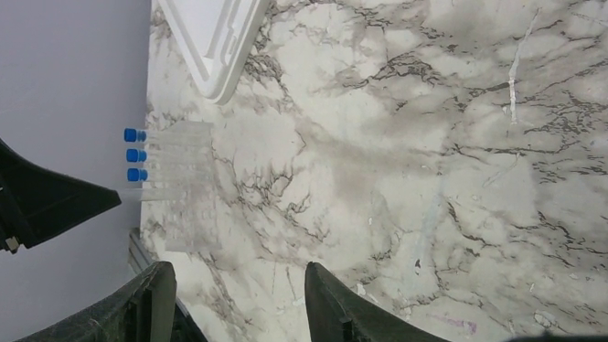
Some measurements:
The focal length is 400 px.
On the screen, to get to the white lid at pixel <214, 23>, which vertical direction does the blue cap at pixel <135, 174> need to take?
A. up
B. down
A
As seen in the picture, which way should the gripper move horizontally to make room between itself and the white lid at pixel <214, 23>?
A. right
B. left
A
How should the gripper move sideways to line up with the blue cap at pixel <135, 174>: to the left or to the right?
A. left
B. right
A
